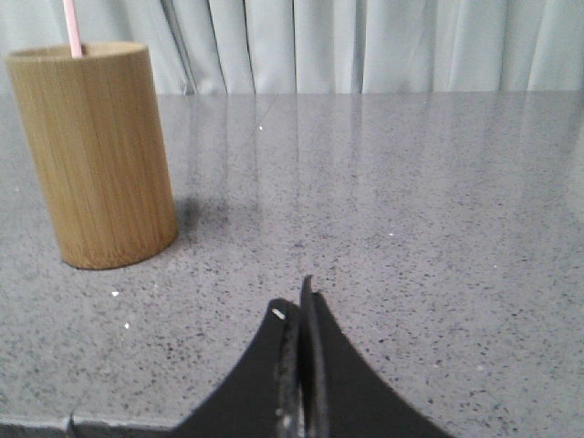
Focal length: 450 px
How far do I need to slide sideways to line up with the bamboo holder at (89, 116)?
It comes to 11.6 cm left.
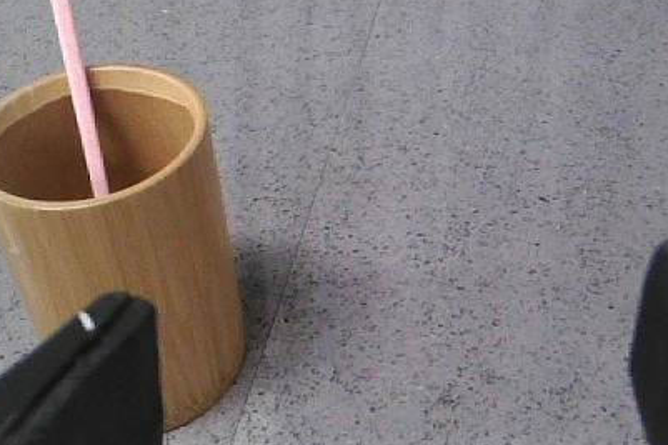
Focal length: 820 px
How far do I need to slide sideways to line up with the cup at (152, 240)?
It comes to 8.0 cm left.
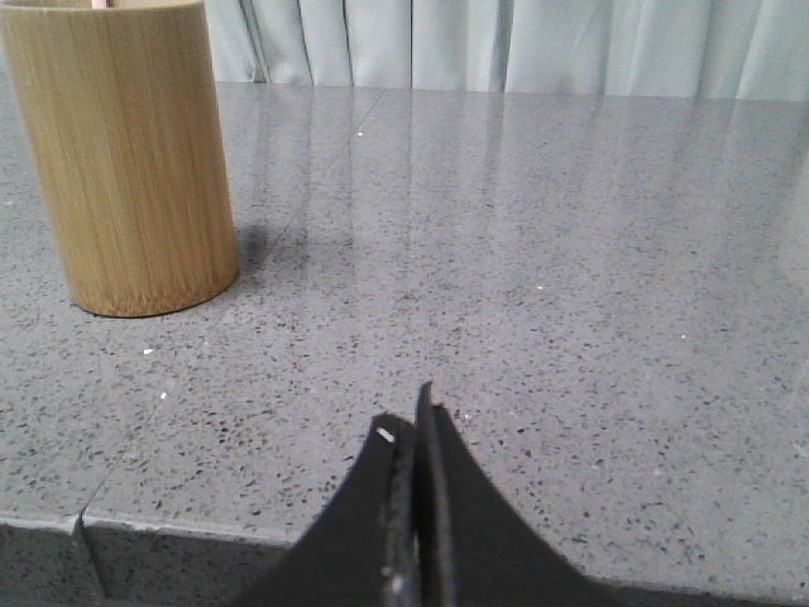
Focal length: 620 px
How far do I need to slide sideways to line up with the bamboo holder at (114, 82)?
It comes to 11.3 cm left.
